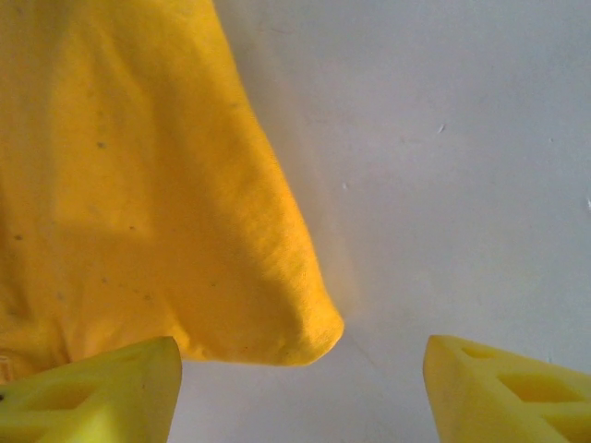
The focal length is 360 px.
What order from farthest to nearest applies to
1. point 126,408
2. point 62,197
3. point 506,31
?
point 62,197
point 506,31
point 126,408

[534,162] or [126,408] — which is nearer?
[126,408]

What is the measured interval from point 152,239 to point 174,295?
0.027 metres

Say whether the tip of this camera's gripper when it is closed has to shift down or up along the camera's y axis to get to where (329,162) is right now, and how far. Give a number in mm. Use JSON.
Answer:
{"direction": "up", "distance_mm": 55}

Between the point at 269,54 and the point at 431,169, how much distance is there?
0.069 m

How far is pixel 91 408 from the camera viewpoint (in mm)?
60

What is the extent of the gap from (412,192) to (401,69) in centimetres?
3.8

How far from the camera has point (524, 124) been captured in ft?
0.326

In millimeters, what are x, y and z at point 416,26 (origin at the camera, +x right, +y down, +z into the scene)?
(35, -57, 106)

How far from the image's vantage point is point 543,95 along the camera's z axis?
0.096m

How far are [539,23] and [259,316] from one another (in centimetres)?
12.6

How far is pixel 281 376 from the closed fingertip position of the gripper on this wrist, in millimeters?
77

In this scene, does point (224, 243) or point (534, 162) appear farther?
point (224, 243)

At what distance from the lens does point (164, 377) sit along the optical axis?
3.36 inches

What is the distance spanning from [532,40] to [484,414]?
0.092 m

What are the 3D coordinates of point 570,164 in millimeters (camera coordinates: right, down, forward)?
(74, -15, 97)

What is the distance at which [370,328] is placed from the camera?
0.446 feet

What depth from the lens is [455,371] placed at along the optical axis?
0.077 metres

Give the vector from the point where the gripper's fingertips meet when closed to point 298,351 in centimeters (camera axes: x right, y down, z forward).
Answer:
(-0.1, 1.3, 4.1)

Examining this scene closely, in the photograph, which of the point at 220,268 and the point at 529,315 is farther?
the point at 220,268

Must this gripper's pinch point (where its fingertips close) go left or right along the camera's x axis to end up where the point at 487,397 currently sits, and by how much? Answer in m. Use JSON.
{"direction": "right", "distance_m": 0.033}

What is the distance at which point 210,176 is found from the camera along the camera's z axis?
131 millimetres

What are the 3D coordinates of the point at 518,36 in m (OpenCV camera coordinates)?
(0.059, -0.049, 0.096)

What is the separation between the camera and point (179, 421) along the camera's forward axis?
206 millimetres

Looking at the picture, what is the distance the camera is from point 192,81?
0.125 meters

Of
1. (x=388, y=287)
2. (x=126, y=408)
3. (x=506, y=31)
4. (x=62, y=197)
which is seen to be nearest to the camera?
(x=126, y=408)

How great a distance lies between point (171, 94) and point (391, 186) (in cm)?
8.4
